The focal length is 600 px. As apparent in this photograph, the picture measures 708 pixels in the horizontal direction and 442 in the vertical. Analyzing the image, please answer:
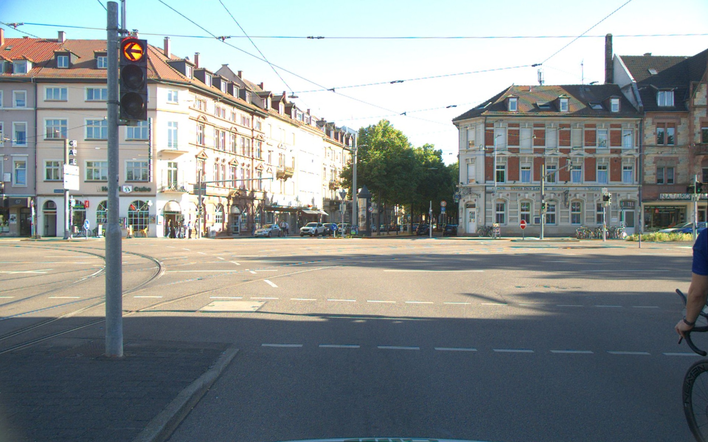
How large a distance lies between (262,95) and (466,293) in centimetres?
6913

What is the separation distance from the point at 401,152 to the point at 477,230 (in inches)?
625

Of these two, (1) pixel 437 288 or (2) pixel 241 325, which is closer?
(2) pixel 241 325

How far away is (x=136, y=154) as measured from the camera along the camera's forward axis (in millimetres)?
57144

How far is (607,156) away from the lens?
58.1 metres

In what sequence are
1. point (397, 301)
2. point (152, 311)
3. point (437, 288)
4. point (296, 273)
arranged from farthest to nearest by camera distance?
point (296, 273), point (437, 288), point (397, 301), point (152, 311)

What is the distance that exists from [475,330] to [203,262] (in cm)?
1271

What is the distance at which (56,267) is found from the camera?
17182 mm

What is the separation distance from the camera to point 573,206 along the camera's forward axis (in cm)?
5835

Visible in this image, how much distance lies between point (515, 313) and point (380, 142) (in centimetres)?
5923

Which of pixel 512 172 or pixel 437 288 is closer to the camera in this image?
pixel 437 288

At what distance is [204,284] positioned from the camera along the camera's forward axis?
12.8 metres

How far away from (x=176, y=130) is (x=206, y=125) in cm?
474

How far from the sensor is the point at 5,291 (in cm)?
1171

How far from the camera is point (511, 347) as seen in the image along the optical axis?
23.8 feet

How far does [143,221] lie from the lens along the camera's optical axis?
60.6m

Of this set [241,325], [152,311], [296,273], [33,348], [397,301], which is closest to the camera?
[33,348]

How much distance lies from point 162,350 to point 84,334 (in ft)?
5.17

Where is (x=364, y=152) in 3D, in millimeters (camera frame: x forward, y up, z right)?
(68914, 7205, 579)

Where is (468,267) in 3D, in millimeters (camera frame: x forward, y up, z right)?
(17929, -1447, 3278)

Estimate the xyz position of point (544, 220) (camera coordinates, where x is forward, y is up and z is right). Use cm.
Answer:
(5784, -31, 1793)

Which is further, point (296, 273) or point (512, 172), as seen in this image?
point (512, 172)

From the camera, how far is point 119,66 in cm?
615
